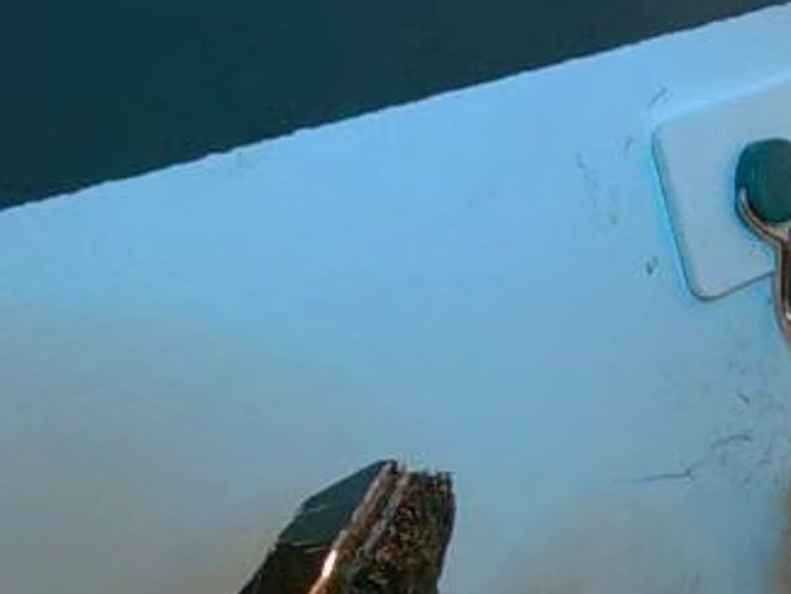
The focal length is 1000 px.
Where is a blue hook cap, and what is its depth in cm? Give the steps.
Position in the image: (772, 167)
Edges: (772, 140), (772, 223)
Size in pixels = 223 - 140 = 83 px
True size ≈ 1.7 cm
Distance = focal length × true size / size in pixels = 1000 × 1.7 / 83 = 20.5 cm
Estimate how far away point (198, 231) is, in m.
0.149
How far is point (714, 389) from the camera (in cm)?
20.0
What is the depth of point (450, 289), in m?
0.169
